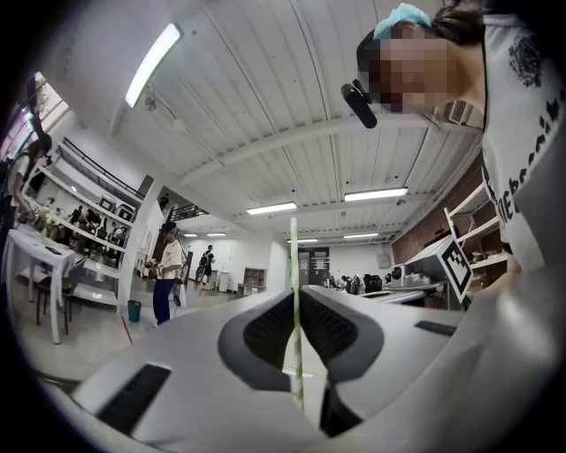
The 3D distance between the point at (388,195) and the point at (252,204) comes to two hundred seventy-two centimetres.
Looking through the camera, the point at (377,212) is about three hundred seven centimetres away.
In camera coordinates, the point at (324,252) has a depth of four hundred thirty centimetres.
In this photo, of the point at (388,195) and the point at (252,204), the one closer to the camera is the point at (388,195).
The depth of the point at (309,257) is four hundred thirty-five centimetres.
